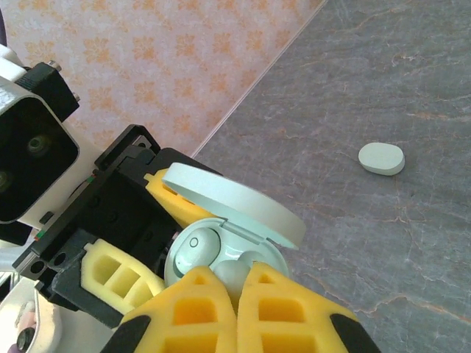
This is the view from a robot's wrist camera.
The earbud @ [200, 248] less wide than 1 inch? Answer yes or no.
yes

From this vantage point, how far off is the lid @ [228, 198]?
4 inches

